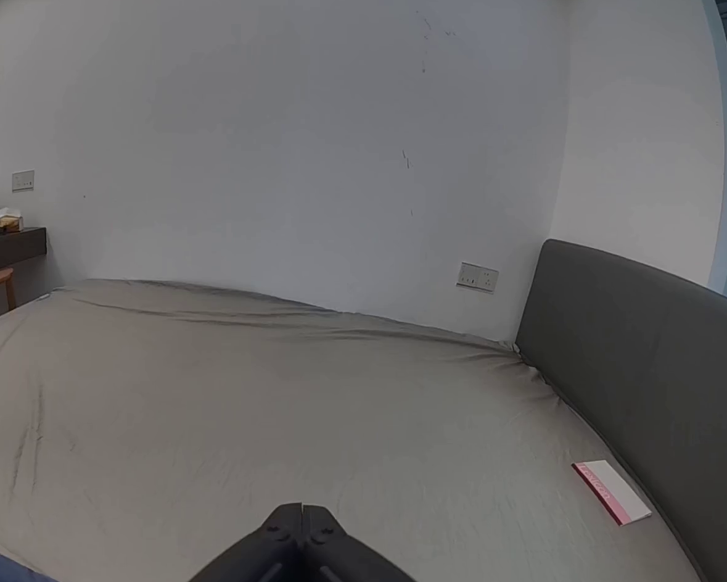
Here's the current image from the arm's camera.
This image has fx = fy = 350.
Between the point at (x=516, y=502) and the point at (x=450, y=181), the one lying at greater depth is the point at (x=450, y=181).
The scene depth at the point at (x=389, y=290) is 1455mm.
In this image, the point at (x=86, y=218) is behind the point at (x=197, y=521) by roughly 887mm.
The distance between the lens and the point at (x=556, y=371) is 1155mm.
